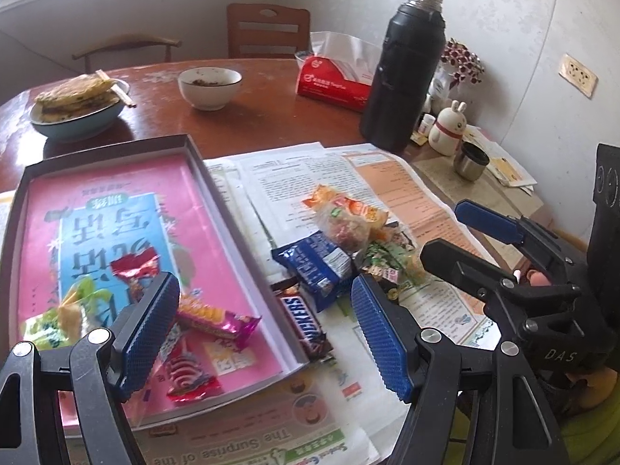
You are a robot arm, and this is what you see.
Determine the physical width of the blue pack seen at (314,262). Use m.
Roughly 0.06 m
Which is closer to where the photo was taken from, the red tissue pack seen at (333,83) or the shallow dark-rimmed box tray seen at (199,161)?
The shallow dark-rimmed box tray
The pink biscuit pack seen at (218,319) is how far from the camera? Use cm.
Roughly 20 cm
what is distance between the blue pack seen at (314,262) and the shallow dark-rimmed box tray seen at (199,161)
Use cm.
Roughly 17 cm
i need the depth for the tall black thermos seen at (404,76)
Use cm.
Roughly 40 cm
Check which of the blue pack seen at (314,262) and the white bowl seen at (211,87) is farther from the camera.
The white bowl
